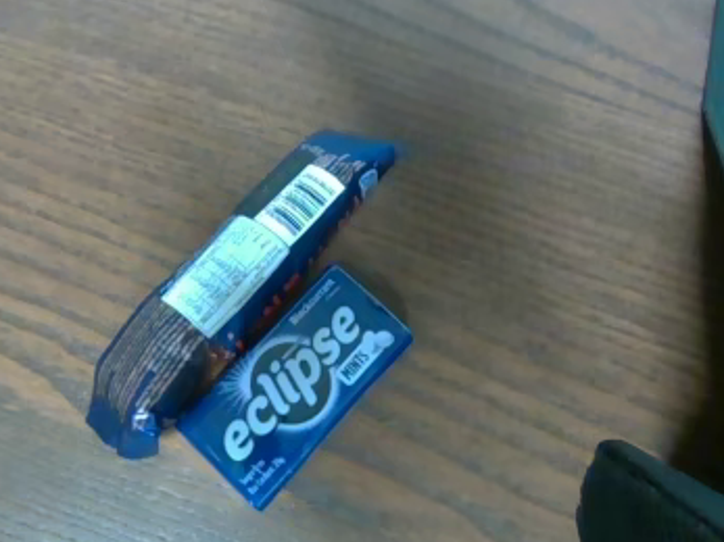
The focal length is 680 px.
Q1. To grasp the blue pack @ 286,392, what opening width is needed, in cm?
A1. 3.5 cm

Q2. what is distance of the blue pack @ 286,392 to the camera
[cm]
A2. 21.8 cm

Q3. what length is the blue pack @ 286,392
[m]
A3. 0.075 m

